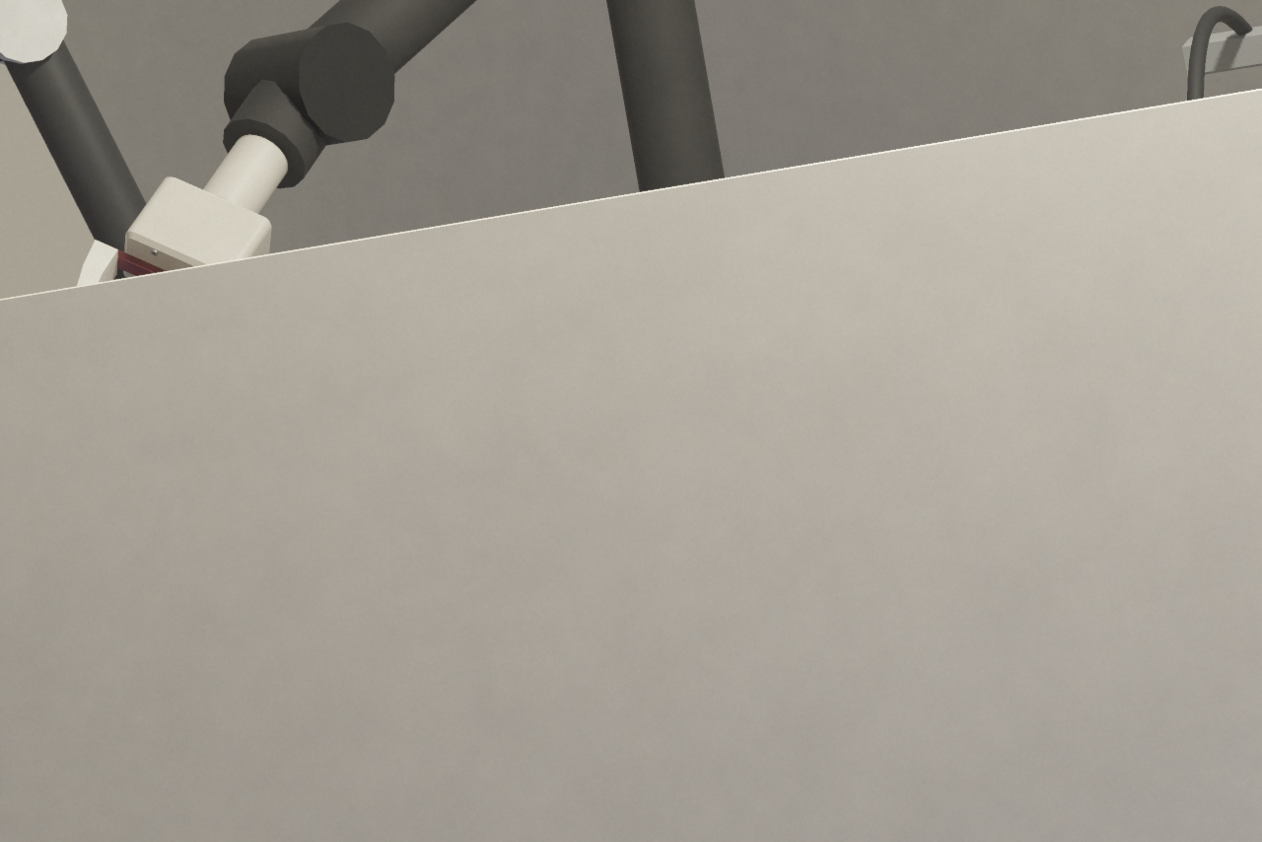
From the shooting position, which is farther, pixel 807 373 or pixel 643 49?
pixel 643 49

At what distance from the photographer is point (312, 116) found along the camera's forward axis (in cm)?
276.9

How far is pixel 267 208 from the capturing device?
7.901m

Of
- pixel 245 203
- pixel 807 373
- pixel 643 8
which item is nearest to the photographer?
pixel 807 373

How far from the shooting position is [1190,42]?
9.493ft

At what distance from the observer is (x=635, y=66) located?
2957mm

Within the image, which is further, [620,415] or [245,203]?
[245,203]

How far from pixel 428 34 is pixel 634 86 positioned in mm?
187

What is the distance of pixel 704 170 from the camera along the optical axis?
2.964m

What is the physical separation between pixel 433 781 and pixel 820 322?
13.50 inches

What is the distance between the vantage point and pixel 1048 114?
6674 millimetres

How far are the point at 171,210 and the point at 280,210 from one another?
5.193m

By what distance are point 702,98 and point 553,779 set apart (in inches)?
32.80

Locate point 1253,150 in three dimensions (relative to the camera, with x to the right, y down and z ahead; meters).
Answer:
(0.347, -0.151, 2.219)

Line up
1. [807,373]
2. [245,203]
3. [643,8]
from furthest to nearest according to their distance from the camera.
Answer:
[643,8]
[245,203]
[807,373]

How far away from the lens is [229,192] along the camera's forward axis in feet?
8.964

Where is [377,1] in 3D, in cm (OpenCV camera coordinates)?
(-18.0, -29.8, 282.7)

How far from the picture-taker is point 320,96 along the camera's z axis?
9.102 feet

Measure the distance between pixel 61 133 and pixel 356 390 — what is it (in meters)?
0.705

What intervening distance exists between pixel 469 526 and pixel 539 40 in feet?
16.952

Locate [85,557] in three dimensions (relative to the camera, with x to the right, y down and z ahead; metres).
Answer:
(-0.311, 0.078, 2.266)

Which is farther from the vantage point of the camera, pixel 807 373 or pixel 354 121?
pixel 354 121

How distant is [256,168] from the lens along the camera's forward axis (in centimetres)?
275.0
